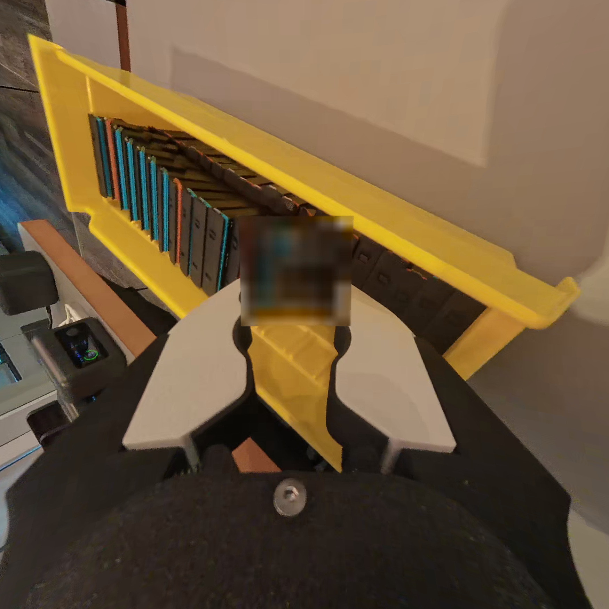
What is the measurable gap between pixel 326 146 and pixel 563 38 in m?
0.113

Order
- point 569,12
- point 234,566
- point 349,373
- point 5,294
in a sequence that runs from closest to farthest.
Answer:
point 234,566 < point 349,373 < point 569,12 < point 5,294

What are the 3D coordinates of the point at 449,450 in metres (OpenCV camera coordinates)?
(0.031, 0.032, 0.062)

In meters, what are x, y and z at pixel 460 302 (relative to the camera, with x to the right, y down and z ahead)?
(0.071, -0.001, 0.131)

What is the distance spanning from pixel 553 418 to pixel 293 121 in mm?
243

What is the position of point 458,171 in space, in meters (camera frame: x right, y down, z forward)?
(0.080, -0.070, 0.149)

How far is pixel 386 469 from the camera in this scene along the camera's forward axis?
6.6cm

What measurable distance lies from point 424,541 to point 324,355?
12.6 centimetres

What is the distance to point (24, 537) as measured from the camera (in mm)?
45

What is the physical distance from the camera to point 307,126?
0.612 feet

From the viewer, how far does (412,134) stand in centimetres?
15.4

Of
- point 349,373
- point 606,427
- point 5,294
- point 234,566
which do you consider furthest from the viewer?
point 5,294

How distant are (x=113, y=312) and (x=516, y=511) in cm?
37.7

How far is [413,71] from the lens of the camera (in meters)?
0.144

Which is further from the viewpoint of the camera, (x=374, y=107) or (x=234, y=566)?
(x=374, y=107)

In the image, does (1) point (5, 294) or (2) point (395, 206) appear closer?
(2) point (395, 206)

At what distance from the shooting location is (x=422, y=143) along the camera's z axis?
0.154 m

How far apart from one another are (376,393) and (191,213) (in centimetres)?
14.4

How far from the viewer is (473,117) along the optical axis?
13.8 centimetres

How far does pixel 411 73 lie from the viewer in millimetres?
145

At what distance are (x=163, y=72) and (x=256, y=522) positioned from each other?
0.336m

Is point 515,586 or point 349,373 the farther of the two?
point 349,373

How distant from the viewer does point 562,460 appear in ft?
0.558
